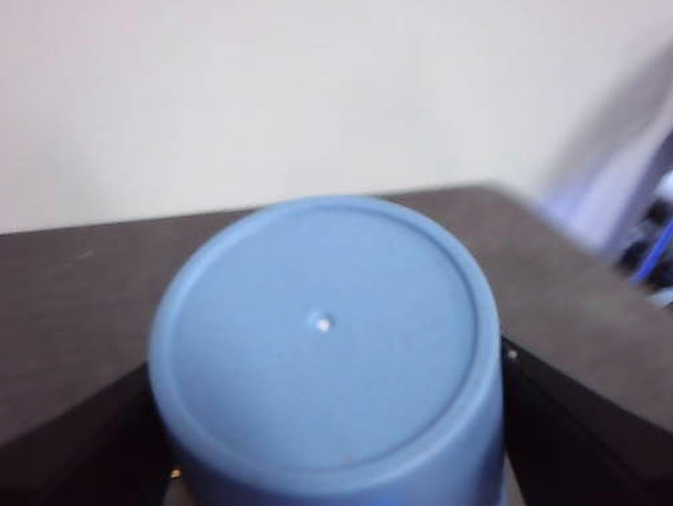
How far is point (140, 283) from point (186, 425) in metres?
0.621

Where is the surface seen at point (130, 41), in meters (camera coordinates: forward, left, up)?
(0.625, 0.214, 0.220)

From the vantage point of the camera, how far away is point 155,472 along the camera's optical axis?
0.113 metres

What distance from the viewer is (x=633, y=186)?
4.822ft

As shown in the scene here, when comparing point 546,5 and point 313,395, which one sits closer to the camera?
point 313,395

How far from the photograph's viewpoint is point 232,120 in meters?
0.754

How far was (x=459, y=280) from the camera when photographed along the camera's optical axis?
0.320 ft

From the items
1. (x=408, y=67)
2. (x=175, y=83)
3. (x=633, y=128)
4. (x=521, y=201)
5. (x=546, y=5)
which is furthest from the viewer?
(x=633, y=128)

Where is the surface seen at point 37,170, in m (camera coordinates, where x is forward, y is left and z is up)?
(0.658, 0.324, 0.090)

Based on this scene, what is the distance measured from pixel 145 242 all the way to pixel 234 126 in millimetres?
181

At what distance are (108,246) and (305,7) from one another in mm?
367

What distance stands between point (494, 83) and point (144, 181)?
0.577m

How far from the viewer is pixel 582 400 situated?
0.100m

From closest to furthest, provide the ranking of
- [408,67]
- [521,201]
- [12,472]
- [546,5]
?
[12,472], [408,67], [546,5], [521,201]

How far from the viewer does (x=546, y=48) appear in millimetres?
987

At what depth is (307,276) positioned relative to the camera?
10.0 centimetres

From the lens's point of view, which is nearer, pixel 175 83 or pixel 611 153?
pixel 175 83

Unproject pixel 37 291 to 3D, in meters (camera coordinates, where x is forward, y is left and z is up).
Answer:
(0.629, 0.308, -0.040)

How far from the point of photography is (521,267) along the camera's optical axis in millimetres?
901

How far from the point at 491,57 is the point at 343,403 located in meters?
0.939

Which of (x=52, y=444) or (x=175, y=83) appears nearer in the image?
(x=52, y=444)

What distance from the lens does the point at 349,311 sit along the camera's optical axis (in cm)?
9.5

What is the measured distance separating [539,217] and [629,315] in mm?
254
